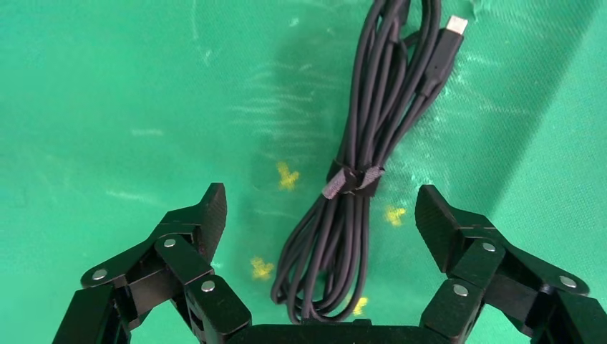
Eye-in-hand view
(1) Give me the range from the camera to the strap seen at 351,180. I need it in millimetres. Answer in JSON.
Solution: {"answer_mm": 155}
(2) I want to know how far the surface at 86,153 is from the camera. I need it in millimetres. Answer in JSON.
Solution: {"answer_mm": 189}
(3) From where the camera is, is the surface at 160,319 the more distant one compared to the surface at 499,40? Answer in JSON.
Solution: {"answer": true}
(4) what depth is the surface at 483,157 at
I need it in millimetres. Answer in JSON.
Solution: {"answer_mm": 181}
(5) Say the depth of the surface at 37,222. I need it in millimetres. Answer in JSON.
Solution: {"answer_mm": 200}
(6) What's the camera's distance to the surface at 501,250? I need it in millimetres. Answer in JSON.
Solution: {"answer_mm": 105}
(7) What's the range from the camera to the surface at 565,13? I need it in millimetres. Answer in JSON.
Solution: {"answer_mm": 162}
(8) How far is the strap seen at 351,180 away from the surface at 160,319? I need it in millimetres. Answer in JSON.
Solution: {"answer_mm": 168}
